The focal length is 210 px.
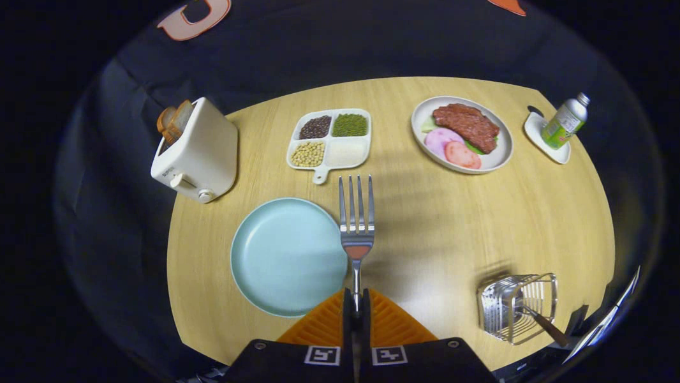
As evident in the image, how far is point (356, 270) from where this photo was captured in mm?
137

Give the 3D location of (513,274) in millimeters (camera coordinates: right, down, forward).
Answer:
(262, 140, 212)

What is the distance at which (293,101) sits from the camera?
0.52 metres

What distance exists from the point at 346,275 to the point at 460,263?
16.7cm

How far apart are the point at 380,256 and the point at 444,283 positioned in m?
0.11

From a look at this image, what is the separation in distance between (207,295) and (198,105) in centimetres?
45.6

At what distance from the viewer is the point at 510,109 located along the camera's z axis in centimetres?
34.8

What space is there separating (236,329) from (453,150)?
21.26 inches

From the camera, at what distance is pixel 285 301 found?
270mm

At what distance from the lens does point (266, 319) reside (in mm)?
271

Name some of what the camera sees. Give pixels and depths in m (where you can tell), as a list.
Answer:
- holder (513,309)
- plate (284,259): 0.306 m
- fork (357,242): 0.147 m

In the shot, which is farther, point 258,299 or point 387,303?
point 258,299

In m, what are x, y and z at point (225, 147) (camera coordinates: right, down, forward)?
(-0.251, -0.115, 0.401)

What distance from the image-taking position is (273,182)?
1.274 feet

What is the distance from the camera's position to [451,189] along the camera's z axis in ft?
0.99

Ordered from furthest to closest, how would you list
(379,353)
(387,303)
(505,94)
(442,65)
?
1. (442,65)
2. (505,94)
3. (387,303)
4. (379,353)

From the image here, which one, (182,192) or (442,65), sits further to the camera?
(442,65)

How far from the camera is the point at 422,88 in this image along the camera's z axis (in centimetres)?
43.6
